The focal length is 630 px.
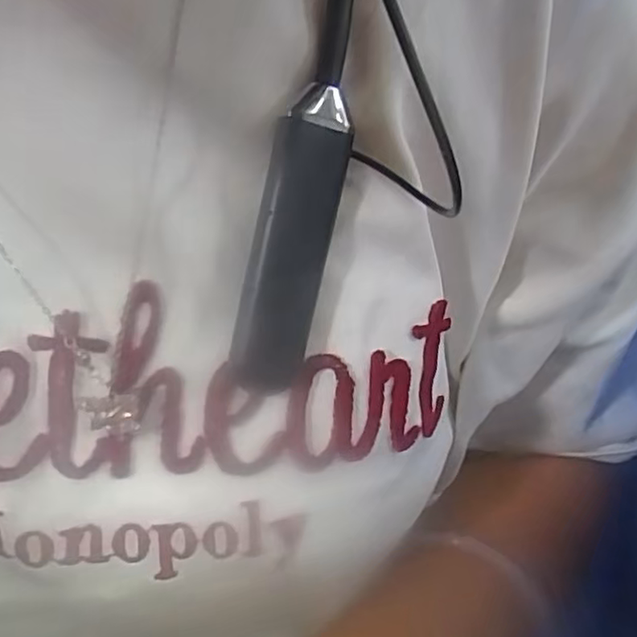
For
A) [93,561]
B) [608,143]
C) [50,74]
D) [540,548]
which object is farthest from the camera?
[540,548]

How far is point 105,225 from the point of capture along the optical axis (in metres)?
0.150

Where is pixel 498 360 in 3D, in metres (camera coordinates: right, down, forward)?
(0.058, 0.014, 0.205)

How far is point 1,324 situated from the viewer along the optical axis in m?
0.149

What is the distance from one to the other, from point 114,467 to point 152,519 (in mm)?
16

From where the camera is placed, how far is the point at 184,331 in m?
0.157

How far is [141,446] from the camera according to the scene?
0.157 metres

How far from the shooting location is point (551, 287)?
19.1 centimetres

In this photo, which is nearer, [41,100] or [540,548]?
[41,100]

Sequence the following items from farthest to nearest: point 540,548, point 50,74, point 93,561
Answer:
1. point 540,548
2. point 93,561
3. point 50,74

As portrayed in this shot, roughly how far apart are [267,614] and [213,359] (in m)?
0.077

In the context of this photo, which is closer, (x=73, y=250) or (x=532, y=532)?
(x=73, y=250)

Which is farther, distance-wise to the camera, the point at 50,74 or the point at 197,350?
the point at 197,350

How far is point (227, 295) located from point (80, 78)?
57 mm

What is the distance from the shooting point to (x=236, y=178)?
0.496ft

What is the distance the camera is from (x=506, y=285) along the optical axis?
19.5 cm

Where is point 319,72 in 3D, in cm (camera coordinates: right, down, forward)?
(0.0, -5.7, 14.6)

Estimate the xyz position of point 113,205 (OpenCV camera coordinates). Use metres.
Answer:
(-0.048, -0.026, 0.148)

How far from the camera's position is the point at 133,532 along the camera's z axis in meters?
0.157

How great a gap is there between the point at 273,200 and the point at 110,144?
0.038 m

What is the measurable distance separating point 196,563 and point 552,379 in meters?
0.142

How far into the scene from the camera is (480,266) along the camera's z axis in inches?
7.14

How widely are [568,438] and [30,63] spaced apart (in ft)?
0.720
